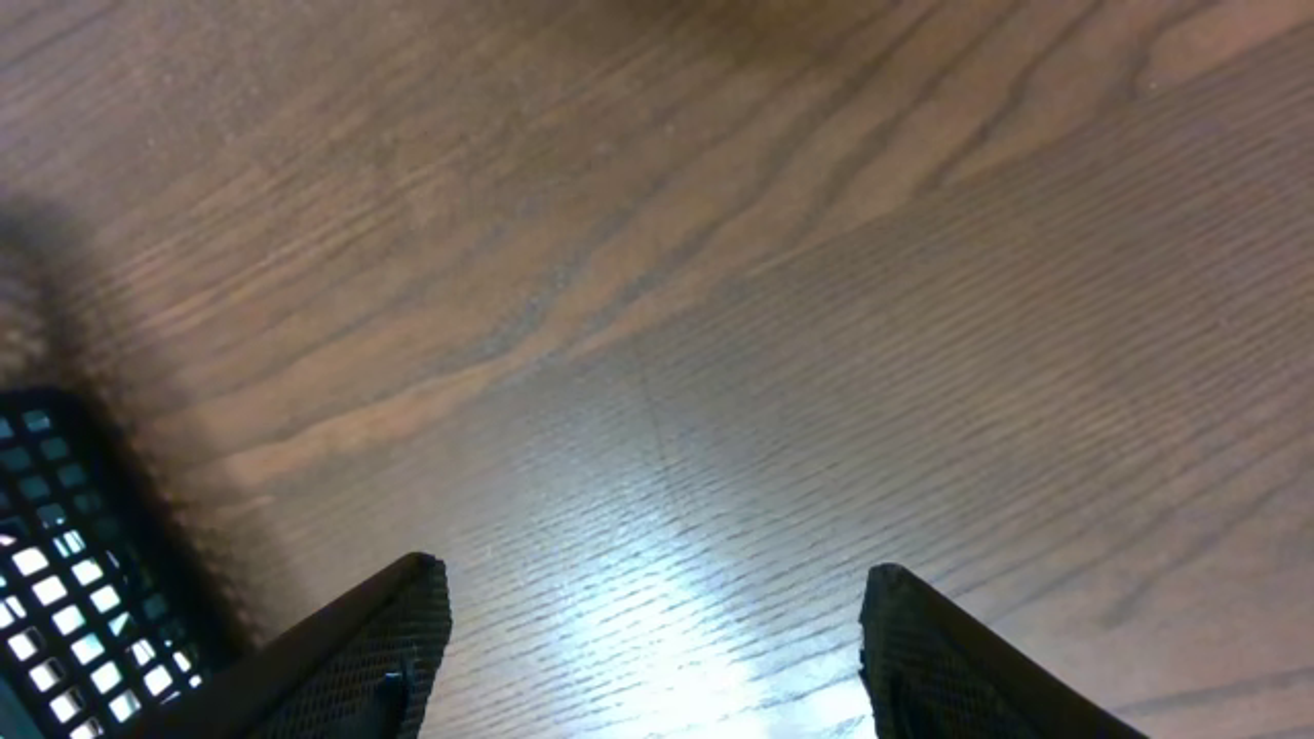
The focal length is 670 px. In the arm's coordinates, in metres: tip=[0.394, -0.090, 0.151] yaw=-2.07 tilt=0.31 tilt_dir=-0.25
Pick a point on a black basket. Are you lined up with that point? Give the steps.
Black basket: pixel (72, 534)
Where the gripper would land: (687, 403)
Offset right in the picture: about -0.227 m
Offset up in the picture: about -0.049 m
Picture right, in the arm's axes = (cos(yaw), sin(yaw)) = (cos(-2.07), sin(-2.07)) = (-0.479, -0.878)
Picture up, in the arm's axes = (-sin(yaw), cos(yaw)) = (0.878, -0.479)
Move = offset right * picture right + offset up * picture up = -0.227 * (-0.479, -0.878) + (-0.049) * (0.878, -0.479) = (0.066, 0.223) m
Goal = tip + move = (0.394, -0.090) + (0.066, 0.223) = (0.460, 0.133) m
Distance to move = sqrt(0.066^2 + 0.223^2) = 0.233 m
Lined up (within 0.02 m)? 0.233 >= 0.02, so no
